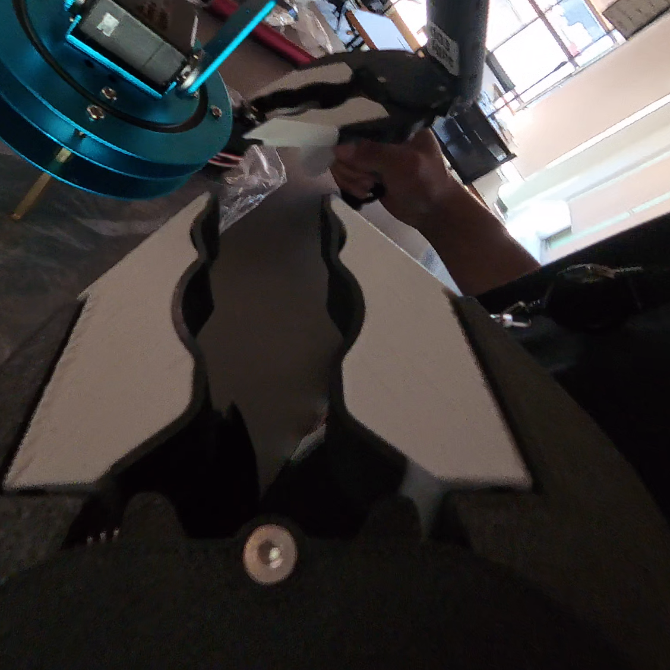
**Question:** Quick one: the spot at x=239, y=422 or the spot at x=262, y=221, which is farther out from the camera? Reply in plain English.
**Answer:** I'd go with the spot at x=262, y=221.

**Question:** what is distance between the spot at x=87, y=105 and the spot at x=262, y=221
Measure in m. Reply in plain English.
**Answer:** Looks like 0.189 m.

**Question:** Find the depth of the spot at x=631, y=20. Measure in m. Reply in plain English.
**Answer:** Its depth is about 2.118 m.

